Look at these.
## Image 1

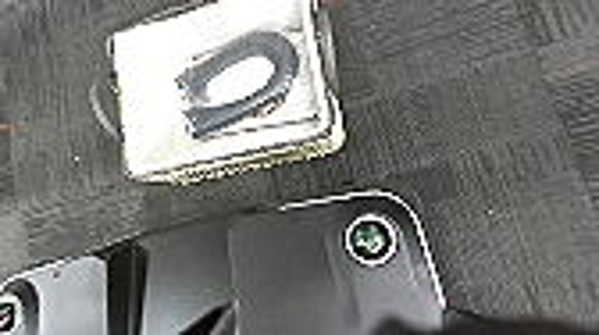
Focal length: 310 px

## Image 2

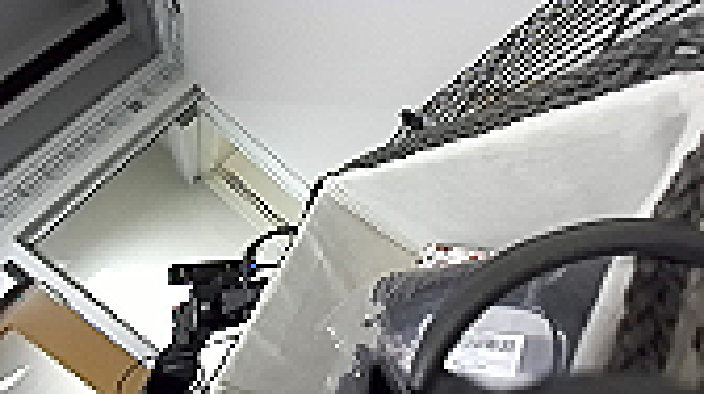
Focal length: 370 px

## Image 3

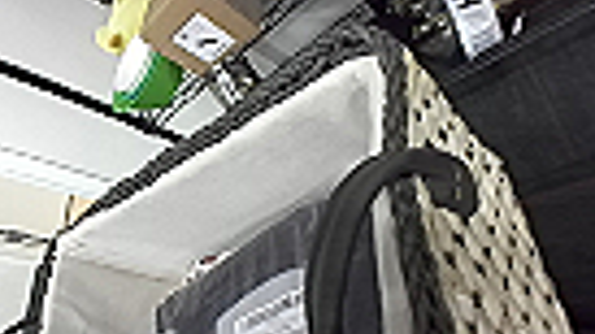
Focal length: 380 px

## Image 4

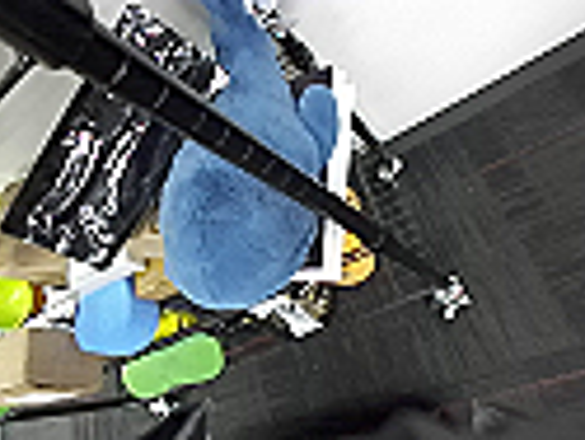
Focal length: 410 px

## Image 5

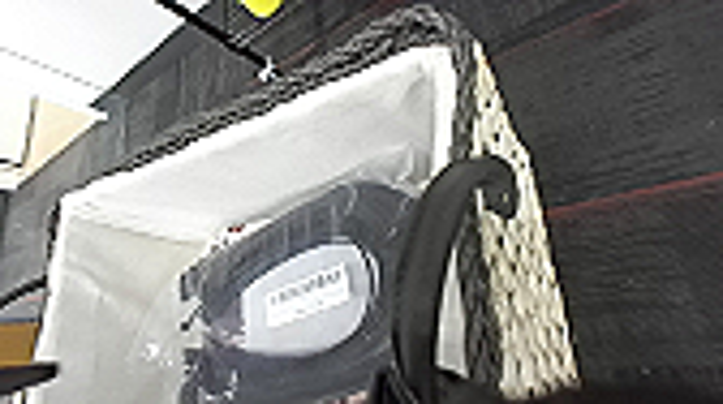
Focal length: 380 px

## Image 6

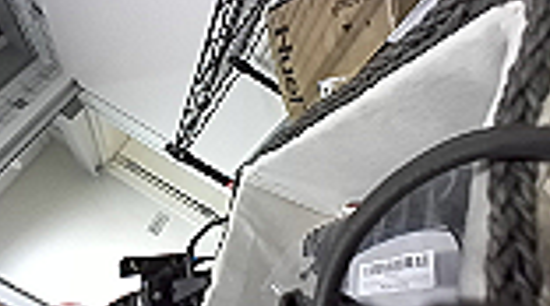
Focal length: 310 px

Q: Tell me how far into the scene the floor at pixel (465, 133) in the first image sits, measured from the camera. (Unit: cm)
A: Around 58.1 centimeters
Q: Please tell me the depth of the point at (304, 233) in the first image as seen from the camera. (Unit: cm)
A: Around 36.6 centimeters
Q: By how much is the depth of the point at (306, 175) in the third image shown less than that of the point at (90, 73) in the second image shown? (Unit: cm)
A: 119.4 centimeters
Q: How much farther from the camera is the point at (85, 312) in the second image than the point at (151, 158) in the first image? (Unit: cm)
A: 71.7 centimeters
